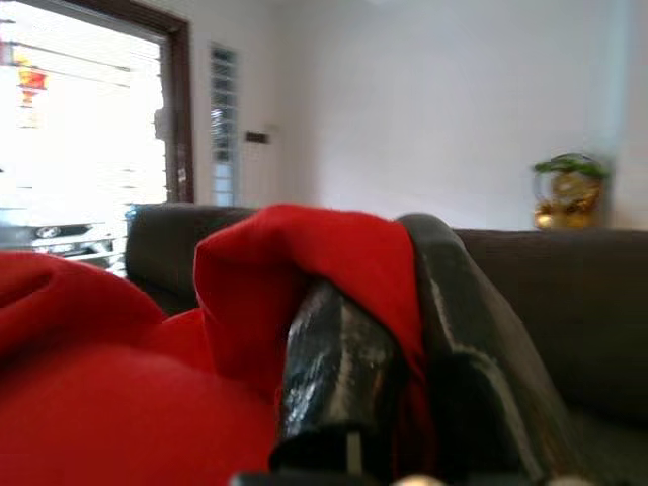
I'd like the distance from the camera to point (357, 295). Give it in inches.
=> About 2.4 in.
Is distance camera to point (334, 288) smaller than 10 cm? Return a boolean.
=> True
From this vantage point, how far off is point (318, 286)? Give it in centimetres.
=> About 6.1 cm.
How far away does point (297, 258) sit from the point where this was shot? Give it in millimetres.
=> About 67 mm.
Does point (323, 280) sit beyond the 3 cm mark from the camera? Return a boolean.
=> True
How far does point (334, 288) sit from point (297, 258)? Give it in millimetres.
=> About 10 mm.
